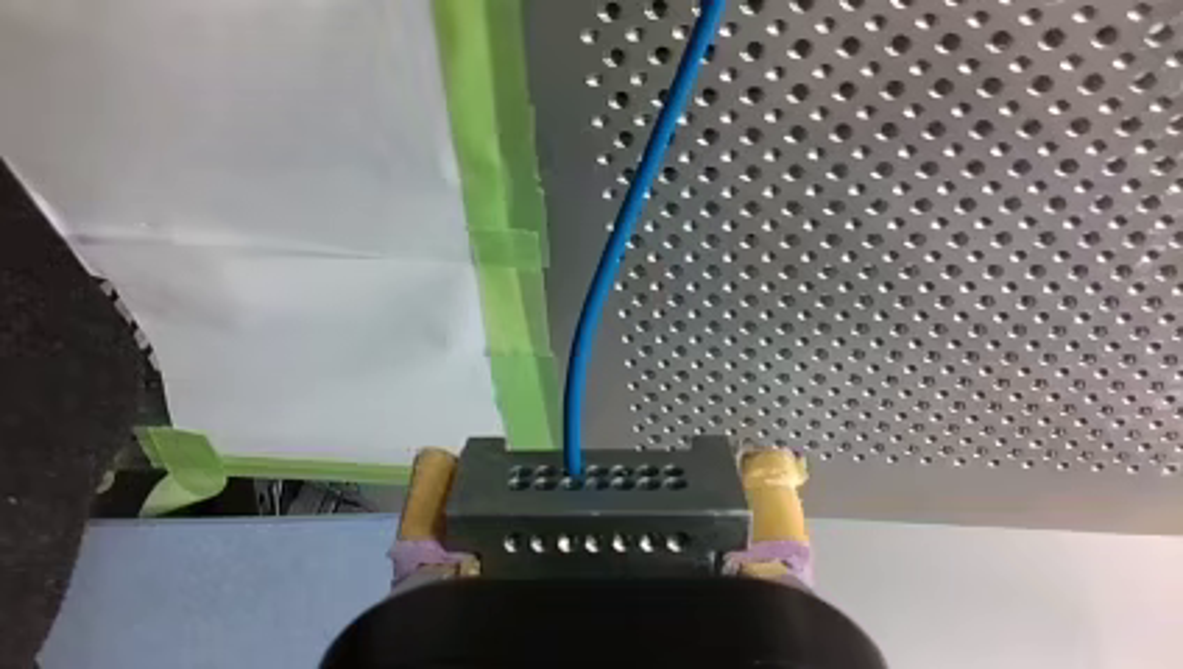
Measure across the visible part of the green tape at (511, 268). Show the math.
True size ~ 4.2 cm
Edges: (470, 227), (545, 218)
Size in the image = sqrt((545 - 470)**2 + (227 - 218)**2) = 76 px
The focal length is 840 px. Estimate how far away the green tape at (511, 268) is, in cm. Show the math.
Distance = focal length * true size / size in the image = 840 * 4.2 / 76 = 46.4 cm
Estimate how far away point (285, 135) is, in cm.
43.7
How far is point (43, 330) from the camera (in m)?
0.533
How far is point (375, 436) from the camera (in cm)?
59.9
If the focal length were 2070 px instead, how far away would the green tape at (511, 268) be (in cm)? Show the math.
Distance = focal length * true size / size in the image = 2070 * 4.2 / 76 = 114.4 cm
